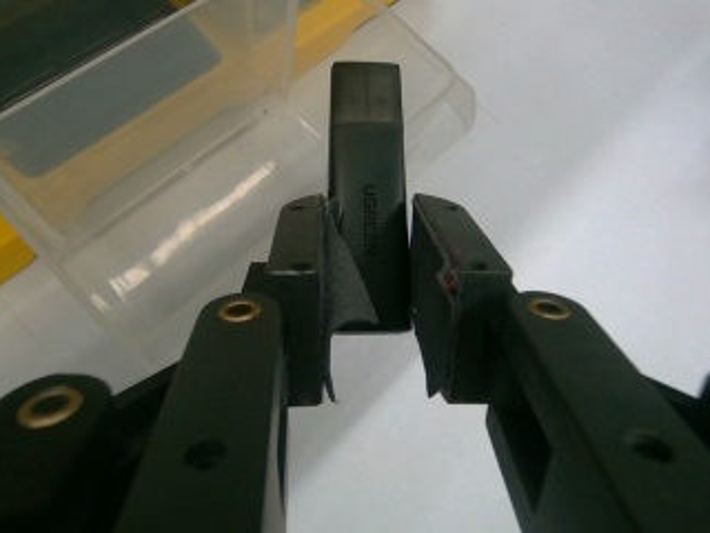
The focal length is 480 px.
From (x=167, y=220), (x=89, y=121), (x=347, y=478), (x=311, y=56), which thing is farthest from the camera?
(x=311, y=56)

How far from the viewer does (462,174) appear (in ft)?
0.837

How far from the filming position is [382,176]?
0.099m

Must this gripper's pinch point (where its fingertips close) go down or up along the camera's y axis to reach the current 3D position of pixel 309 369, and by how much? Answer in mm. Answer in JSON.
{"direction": "down", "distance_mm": 22}

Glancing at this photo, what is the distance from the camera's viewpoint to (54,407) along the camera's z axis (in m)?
0.060

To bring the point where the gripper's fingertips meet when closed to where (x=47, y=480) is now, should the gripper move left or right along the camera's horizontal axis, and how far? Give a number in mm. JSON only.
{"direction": "left", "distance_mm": 34}

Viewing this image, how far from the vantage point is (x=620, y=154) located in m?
0.278

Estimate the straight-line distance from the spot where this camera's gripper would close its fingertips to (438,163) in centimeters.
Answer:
16.0

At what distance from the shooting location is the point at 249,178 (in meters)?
0.233

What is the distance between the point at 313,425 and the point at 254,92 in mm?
157

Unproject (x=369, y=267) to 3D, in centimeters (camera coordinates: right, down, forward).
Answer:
(0.3, 0.0, 9.7)

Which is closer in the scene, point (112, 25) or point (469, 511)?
point (469, 511)

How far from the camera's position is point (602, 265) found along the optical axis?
0.251 metres

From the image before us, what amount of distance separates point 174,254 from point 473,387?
165 mm

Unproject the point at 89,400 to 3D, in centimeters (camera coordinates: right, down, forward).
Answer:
(-3.4, 1.7, 6.0)

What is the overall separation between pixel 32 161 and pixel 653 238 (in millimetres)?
286

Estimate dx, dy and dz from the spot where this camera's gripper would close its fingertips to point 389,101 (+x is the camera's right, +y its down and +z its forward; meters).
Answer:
(0.005, -0.030, -0.006)

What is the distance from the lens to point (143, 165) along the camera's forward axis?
0.220 metres

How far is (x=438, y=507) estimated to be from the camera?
0.198 m

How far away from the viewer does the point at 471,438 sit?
21.0 centimetres

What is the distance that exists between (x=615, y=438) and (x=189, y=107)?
20.8 cm

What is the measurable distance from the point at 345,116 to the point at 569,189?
202 millimetres

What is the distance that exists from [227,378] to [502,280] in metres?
0.047

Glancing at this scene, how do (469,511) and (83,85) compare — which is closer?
(83,85)

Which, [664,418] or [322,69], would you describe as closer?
[664,418]

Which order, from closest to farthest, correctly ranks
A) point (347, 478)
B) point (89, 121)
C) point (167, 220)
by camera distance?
point (89, 121)
point (347, 478)
point (167, 220)

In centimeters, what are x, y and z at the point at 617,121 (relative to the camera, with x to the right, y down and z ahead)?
(15.5, -8.6, 28.6)
